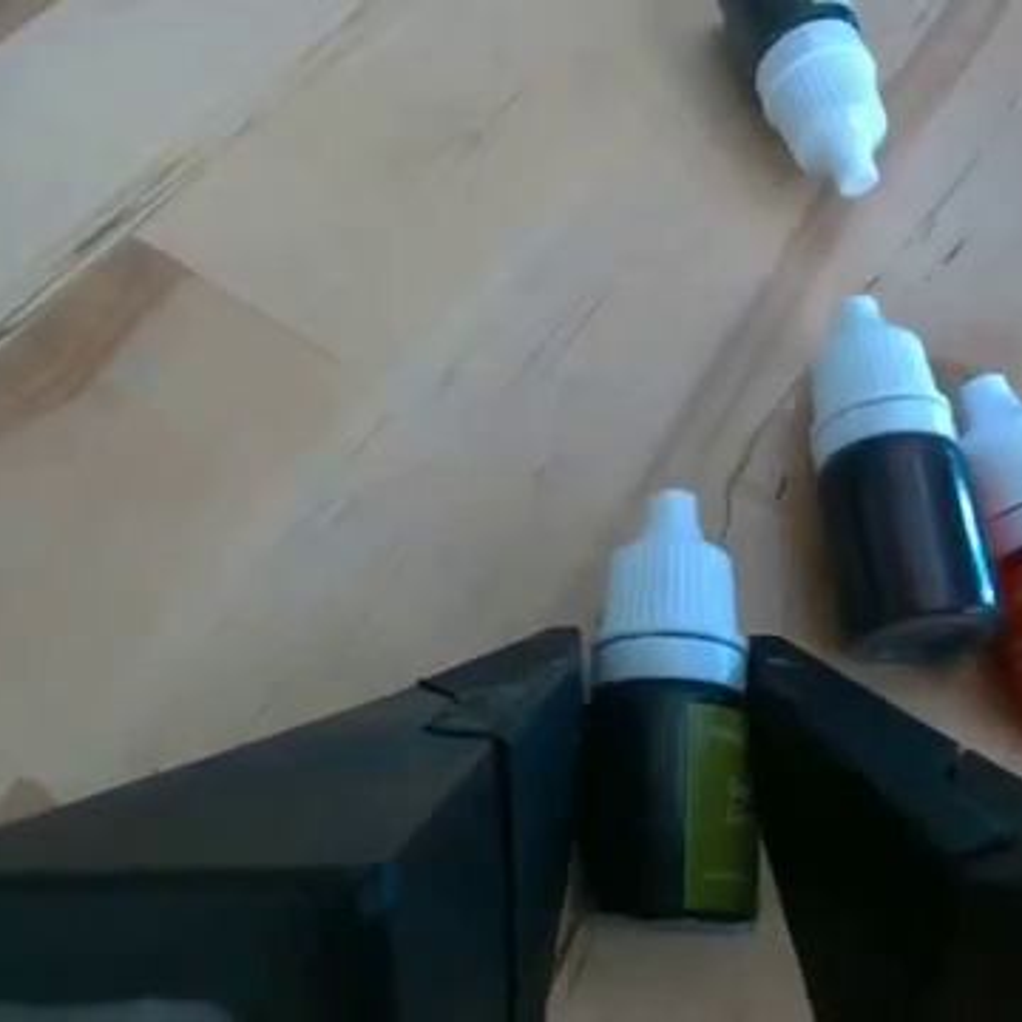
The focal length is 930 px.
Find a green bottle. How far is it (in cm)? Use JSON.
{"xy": [674, 796], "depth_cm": 8.6}
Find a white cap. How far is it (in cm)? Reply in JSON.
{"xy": [668, 580], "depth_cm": 9.5}
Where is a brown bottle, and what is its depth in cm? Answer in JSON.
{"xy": [907, 512], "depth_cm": 10.1}
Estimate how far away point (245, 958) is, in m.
0.036
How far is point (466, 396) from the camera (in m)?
0.117
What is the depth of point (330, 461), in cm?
11.1
